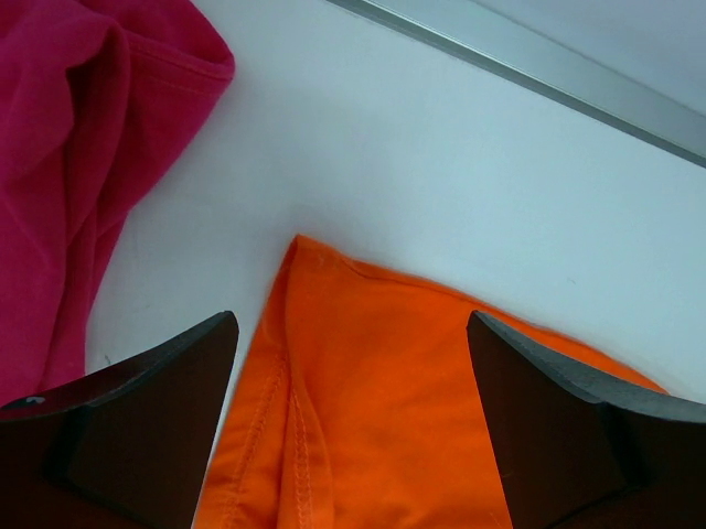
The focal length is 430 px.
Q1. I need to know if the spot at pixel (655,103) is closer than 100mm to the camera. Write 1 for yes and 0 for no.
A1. 0

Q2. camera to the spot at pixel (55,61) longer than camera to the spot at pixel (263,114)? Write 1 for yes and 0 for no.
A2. 0

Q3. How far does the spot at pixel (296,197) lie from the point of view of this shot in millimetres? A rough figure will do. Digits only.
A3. 192

